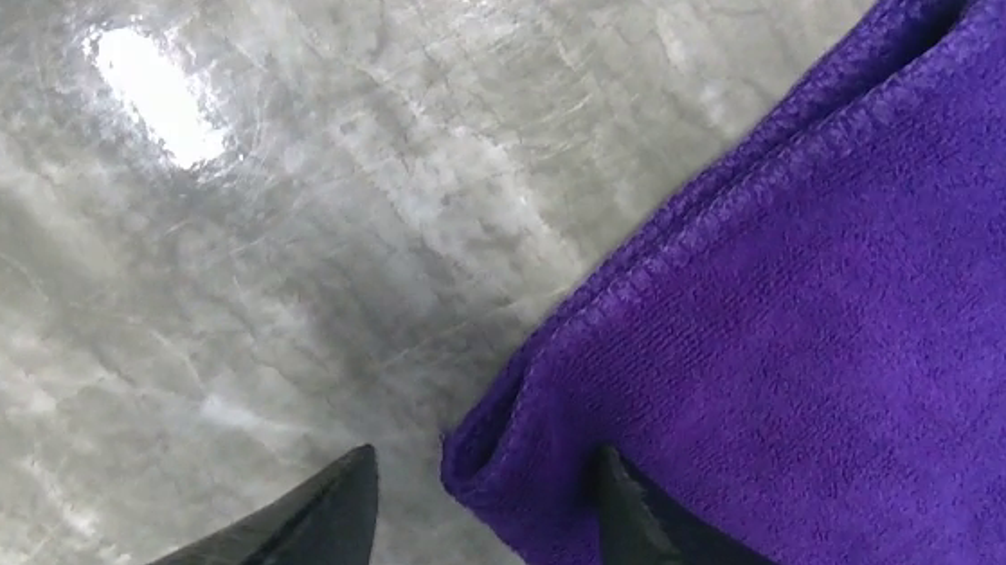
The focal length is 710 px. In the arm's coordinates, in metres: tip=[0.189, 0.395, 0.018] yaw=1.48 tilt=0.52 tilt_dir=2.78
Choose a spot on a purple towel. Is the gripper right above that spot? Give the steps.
Purple towel: pixel (825, 346)
Spot straight below the gripper: (483, 465)
Error right in the image ≈ 0.069 m
Error up in the image ≈ 0.025 m
Image right, in the arm's axes = (cos(yaw), sin(yaw)) = (cos(1.48), sin(1.48)) = (0.091, 0.996)
Image up, in the arm's axes = (-sin(yaw), cos(yaw)) = (-0.996, 0.091)
Move = error right × image right + error up × image up = 0.069 × (0.091, 0.996) + 0.025 × (-0.996, 0.091) = (-0.019, 0.071) m
Target = tip + move = (0.189, 0.395) + (-0.019, 0.071) = (0.170, 0.466) m
Length of the move = √((-0.019)² + 0.071²) = 0.073 m
Lined up (within 0.02 m)? 0.073 ≥ 0.02, so no
